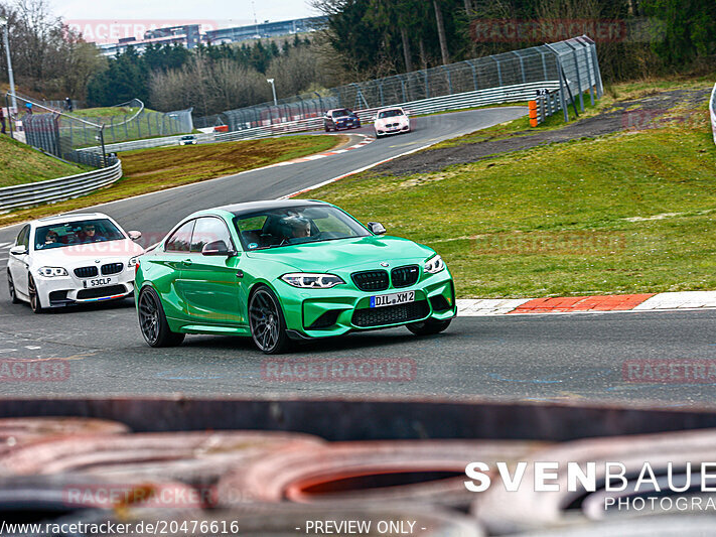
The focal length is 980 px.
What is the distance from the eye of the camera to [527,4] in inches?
2979

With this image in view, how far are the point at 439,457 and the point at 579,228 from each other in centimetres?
1904

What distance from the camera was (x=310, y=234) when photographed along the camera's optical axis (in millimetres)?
10767

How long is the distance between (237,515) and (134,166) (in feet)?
186

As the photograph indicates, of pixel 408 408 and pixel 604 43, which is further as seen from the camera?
pixel 604 43

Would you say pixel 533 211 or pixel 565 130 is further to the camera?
pixel 565 130

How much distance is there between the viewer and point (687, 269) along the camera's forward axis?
1444 centimetres

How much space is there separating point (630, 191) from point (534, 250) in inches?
327

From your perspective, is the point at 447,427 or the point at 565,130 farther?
the point at 565,130

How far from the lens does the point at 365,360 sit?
908 centimetres

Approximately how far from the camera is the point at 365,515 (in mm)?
2428

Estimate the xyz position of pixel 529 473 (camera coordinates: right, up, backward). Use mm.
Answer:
(449, -536, -2575)

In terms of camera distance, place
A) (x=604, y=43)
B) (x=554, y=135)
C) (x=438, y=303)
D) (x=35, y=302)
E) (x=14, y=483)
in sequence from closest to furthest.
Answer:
1. (x=14, y=483)
2. (x=438, y=303)
3. (x=35, y=302)
4. (x=554, y=135)
5. (x=604, y=43)

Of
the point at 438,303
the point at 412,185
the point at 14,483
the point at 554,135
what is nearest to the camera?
the point at 14,483

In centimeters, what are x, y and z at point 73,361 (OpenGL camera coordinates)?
(-312, -101, -1075)

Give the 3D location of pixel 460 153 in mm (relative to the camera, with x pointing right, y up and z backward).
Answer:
(3915, 4376, -37428)

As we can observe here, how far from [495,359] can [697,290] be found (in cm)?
483

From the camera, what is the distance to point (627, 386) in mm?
6901

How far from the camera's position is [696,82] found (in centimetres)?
5614

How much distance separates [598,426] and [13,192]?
39425 millimetres

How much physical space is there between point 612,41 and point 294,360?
198ft

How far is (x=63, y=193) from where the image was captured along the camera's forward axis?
1624 inches

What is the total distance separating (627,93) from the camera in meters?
52.6
